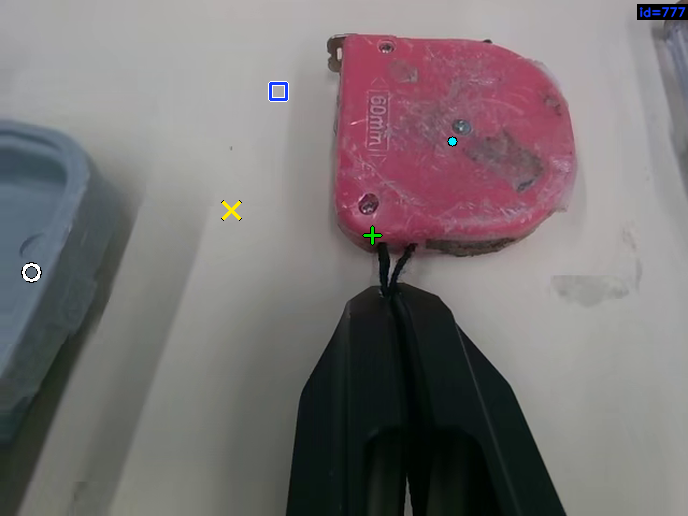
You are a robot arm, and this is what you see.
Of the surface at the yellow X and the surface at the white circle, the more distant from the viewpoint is the surface at the yellow X.
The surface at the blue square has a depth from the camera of 13 cm.
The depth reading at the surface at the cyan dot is 11 cm.
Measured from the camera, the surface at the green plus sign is 10 cm away.
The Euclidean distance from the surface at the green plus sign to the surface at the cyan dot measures 3 cm.
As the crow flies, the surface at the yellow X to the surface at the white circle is 5 cm.
